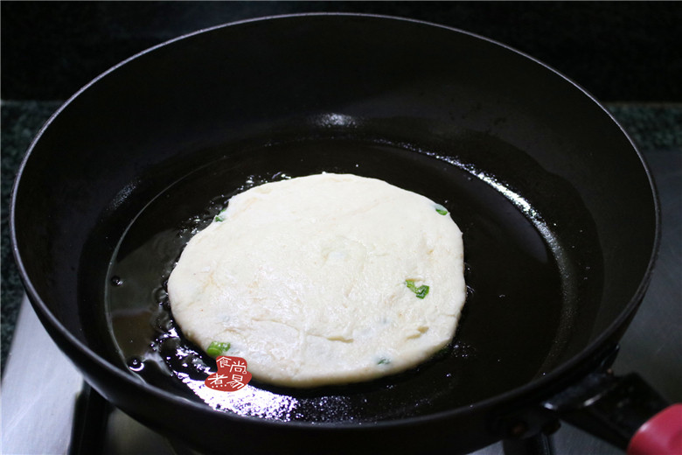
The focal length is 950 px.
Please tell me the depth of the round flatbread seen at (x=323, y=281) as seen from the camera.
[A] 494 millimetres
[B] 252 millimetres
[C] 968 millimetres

[A]

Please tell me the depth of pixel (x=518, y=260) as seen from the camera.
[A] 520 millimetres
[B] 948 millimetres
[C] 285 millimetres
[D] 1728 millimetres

[A]

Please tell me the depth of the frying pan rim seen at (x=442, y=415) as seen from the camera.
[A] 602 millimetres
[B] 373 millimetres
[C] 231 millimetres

[B]

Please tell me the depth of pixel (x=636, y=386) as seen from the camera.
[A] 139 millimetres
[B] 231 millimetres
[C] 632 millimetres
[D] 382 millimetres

[D]

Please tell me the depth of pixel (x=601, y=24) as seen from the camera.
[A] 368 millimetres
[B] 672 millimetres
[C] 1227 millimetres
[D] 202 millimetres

[B]

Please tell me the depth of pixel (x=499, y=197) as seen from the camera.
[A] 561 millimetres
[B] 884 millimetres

[A]

